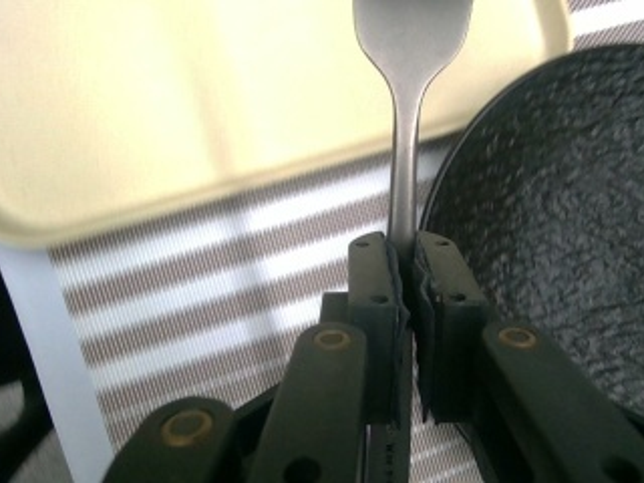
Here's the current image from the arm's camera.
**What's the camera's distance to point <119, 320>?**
Approx. 19.4 cm

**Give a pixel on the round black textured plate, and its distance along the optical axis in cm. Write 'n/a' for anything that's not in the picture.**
<628, 212>, 19.2 cm

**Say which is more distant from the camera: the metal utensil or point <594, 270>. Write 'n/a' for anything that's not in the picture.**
Point <594, 270>

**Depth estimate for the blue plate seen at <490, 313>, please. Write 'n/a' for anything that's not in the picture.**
n/a

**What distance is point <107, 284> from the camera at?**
Approx. 19.4 cm

